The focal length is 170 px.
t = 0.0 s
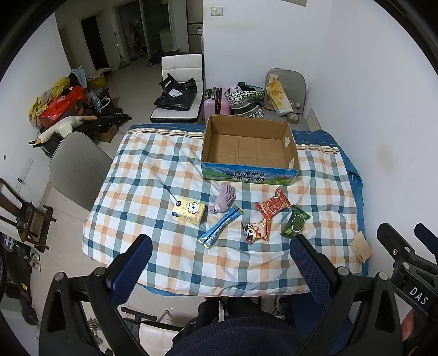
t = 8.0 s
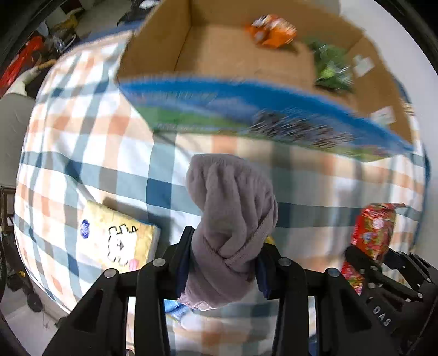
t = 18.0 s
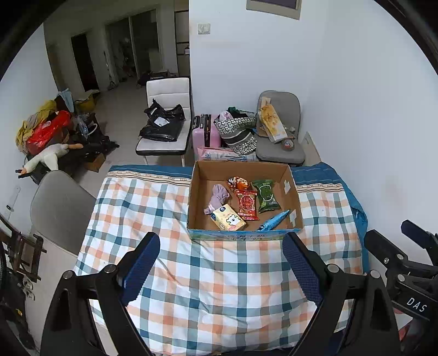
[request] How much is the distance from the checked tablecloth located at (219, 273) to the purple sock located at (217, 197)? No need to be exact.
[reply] approx. 0.24 metres
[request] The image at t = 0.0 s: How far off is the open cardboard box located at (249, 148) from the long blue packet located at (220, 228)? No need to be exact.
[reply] approx. 0.35 metres
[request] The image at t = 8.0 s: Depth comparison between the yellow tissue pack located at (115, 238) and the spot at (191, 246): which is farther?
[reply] the yellow tissue pack located at (115, 238)
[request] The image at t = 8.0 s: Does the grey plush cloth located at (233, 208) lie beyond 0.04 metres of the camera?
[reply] yes
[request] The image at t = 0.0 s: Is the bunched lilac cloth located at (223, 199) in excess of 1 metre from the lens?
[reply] no
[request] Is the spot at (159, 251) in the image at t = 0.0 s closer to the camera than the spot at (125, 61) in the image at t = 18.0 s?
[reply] yes
